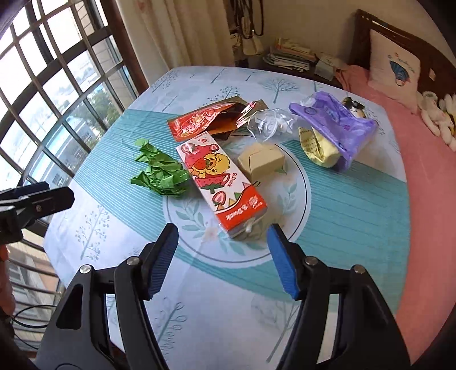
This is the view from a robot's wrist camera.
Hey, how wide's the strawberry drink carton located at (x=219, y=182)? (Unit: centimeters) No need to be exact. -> 5 cm
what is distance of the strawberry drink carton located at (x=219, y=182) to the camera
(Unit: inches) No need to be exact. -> 7 in
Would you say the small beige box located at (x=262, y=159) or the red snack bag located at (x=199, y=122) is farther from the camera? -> the red snack bag
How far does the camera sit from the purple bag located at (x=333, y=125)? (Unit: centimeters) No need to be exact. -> 19 cm
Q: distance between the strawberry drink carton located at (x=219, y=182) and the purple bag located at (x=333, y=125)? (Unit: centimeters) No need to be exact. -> 16 cm
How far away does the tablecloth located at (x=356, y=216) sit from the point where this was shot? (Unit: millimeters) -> 177 mm
